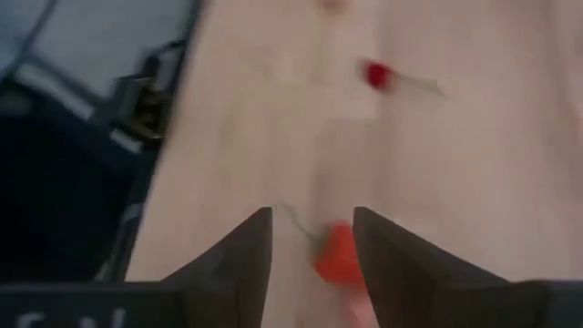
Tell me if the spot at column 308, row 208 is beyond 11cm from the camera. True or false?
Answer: true
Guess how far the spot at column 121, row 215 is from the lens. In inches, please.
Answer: approx. 10.8in
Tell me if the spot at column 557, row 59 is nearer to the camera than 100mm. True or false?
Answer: false
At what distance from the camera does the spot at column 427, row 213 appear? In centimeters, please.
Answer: approx. 21.3cm
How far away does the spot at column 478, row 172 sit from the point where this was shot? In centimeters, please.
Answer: approx. 21.4cm
